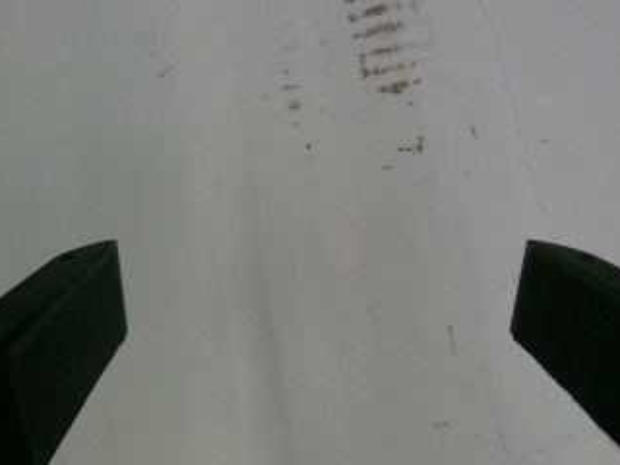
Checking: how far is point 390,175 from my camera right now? About 0.217 m
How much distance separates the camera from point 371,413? About 0.199 m
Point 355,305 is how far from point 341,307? About 0.007 m
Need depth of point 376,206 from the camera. About 0.214 m
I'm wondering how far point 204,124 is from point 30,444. About 0.173 m
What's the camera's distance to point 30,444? About 0.059 m
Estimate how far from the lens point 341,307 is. About 0.205 m
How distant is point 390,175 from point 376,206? About 0.018 m
